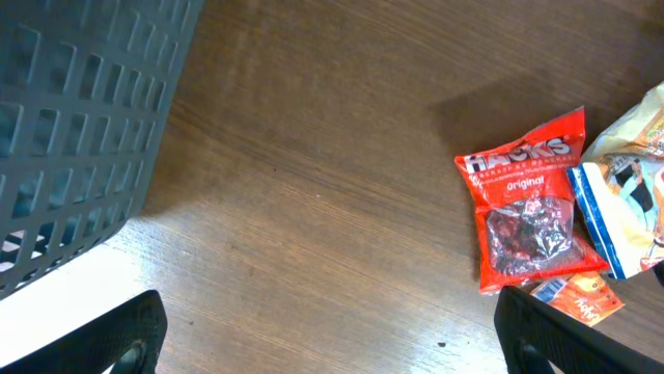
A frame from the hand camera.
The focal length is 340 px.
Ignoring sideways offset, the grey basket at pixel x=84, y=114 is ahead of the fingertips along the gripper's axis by 0.14 m.
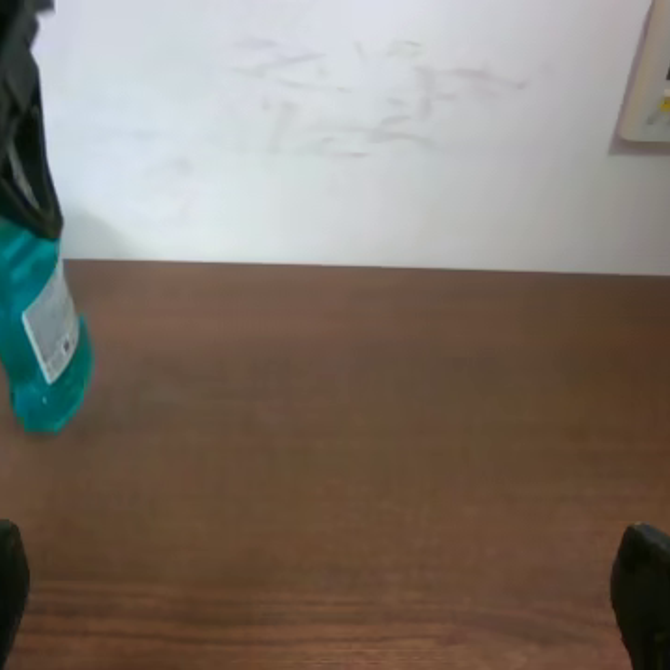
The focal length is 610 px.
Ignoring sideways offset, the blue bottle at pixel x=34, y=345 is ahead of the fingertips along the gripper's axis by 0.23 m.
